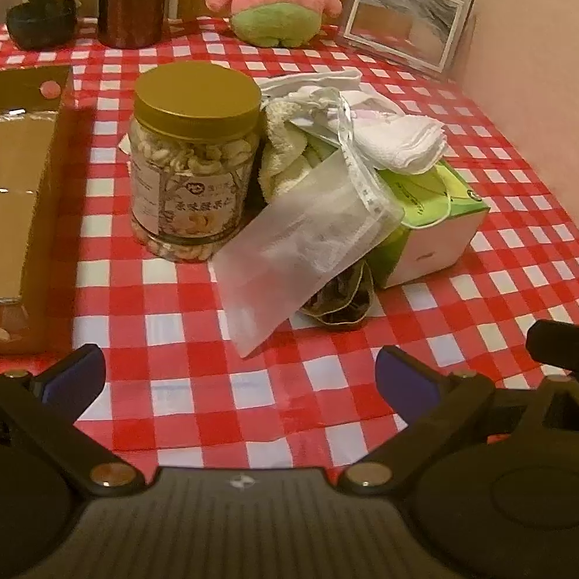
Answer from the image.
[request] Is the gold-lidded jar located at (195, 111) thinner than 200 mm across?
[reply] Yes.
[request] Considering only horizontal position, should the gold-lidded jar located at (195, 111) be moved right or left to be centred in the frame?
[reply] right
